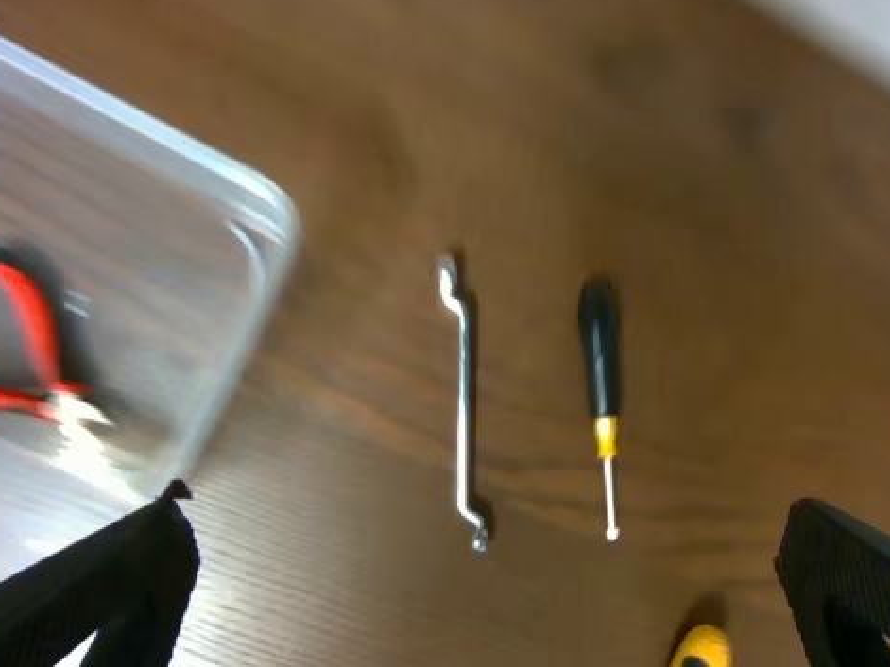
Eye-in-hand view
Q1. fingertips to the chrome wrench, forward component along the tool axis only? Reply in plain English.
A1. 25.8 centimeters from the fingertips.

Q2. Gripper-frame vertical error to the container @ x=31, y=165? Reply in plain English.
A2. That's 1.6 centimeters up, gripper frame.

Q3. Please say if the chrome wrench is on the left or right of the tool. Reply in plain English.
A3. I'd say left.

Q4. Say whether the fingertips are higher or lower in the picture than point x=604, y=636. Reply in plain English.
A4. The fingertips are higher in the picture.

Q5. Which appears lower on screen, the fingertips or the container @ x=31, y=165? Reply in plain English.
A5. In the 2D image, the fingertips appear lower than the container @ x=31, y=165.

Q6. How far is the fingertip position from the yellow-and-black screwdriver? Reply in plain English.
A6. About 27.1 centimeters straight-line.

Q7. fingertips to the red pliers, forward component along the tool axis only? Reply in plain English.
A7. Still 19.3 centimeters.

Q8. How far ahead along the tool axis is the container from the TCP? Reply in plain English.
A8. 24.2 centimeters.

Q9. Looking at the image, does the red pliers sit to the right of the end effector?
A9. no

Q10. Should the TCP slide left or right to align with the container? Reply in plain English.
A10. Hmm, left.

